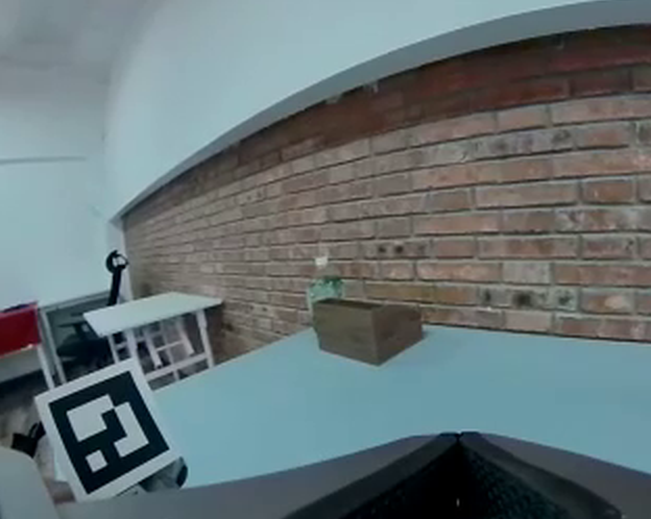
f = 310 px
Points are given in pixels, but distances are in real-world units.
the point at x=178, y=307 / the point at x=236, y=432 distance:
1363 millimeters
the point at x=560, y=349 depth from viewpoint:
479 millimeters
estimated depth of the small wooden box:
601 millimeters
